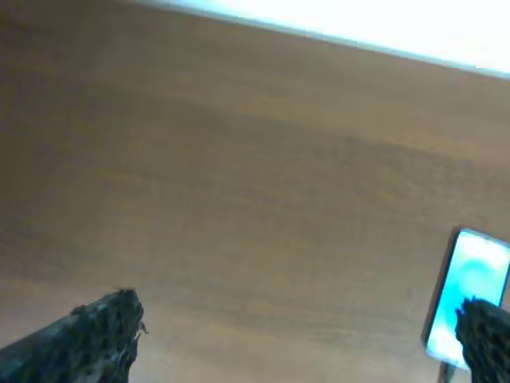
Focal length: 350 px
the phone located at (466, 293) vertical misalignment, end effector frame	down by 23.8 cm
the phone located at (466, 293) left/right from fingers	right by 20.6 cm
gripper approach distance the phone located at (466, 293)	26.9 cm
